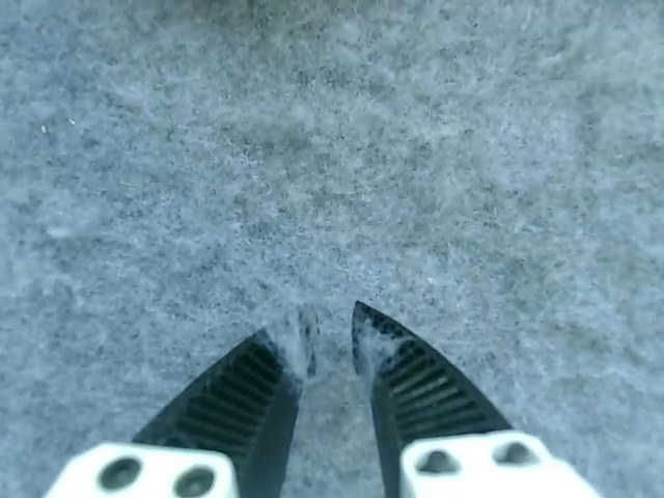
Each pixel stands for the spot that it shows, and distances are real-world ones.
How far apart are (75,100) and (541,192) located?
0.136 m

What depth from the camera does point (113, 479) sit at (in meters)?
0.069

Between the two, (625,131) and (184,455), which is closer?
(184,455)

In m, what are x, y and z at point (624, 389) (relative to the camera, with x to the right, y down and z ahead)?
(0.081, 0.039, 0.130)

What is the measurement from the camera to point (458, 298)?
13.1cm

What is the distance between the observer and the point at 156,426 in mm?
82

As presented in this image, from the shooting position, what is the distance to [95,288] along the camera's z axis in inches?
5.24

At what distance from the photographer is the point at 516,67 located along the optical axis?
134 millimetres

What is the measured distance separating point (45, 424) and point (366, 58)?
13.8cm

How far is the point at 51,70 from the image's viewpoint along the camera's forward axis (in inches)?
5.36

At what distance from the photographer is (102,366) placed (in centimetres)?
13.2

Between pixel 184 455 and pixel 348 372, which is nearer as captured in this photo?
pixel 184 455

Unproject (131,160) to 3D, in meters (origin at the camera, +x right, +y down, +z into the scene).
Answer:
(-0.057, -0.025, 0.135)

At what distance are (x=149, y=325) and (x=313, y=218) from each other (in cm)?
5.5

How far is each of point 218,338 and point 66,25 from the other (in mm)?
101

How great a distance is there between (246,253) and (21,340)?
0.068m

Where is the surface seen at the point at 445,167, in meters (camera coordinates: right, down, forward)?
(0.032, -0.023, 0.133)

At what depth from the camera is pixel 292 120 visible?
5.29 inches

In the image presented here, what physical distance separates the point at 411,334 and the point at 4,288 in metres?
0.114

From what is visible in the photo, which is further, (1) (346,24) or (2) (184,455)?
(1) (346,24)

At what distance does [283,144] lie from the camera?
0.134m
